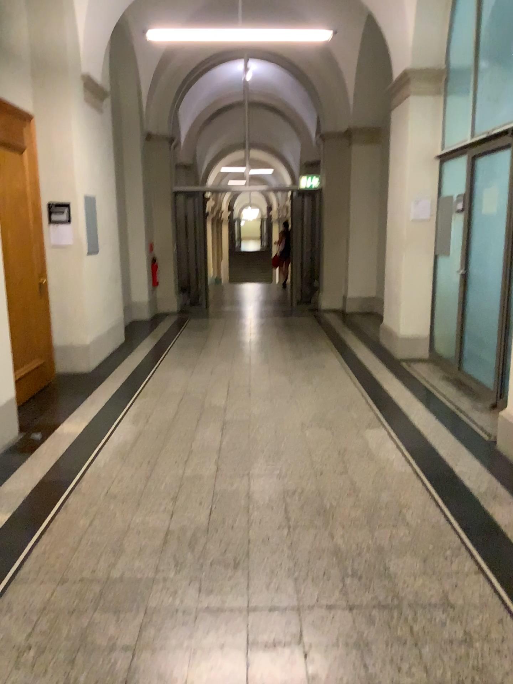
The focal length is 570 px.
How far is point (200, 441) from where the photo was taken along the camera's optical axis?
3994 mm

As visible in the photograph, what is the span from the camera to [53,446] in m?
3.88

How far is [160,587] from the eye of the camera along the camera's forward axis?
2.36 metres

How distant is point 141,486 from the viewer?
329cm

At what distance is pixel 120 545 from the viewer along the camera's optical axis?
269 centimetres

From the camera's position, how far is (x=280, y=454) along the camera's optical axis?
3.75 m

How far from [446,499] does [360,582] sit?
0.94m

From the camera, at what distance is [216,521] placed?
9.49ft

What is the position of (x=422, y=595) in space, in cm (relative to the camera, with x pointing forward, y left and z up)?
(229, -67, -105)

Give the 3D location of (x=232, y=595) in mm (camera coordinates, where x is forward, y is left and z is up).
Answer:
(2305, 93, -1059)

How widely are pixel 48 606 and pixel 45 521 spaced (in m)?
0.72

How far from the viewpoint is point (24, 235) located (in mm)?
4801

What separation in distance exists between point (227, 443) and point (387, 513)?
1.32 meters

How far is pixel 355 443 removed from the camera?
12.9ft

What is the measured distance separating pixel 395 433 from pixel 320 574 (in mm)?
1840

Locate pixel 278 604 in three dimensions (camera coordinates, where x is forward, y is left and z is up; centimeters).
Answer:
(225, -9, -107)

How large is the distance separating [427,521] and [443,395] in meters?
2.28
